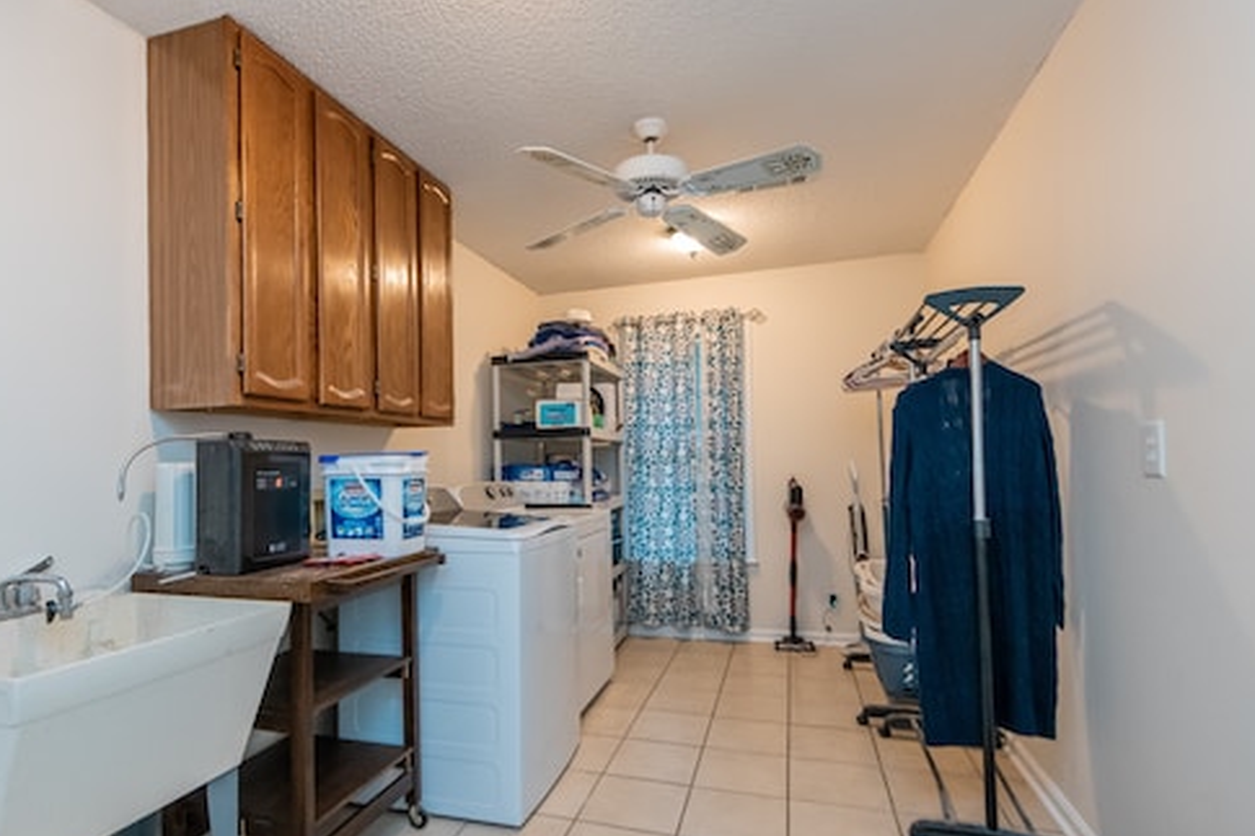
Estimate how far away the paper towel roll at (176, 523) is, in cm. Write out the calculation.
Edges: (173, 462), (173, 571)
Real span ≈ 30.1 cm
Span in pixels = 571 - 462 = 109 px
Focal length ≈ 640 px
Depth = focal length * real span / span in pixels = 640 * 30.1 / 109 = 176.7 cm
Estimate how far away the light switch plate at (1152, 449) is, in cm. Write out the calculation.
Edges: (1153, 419), (1154, 478)
Real span ≈ 14.1 cm
Span in pixels = sqrt((1154 - 1153)^2 + (478 - 419)^2) = 59 px
Depth = focal length * real span / span in pixels = 640 * 14.1 / 59 = 152.9 cm
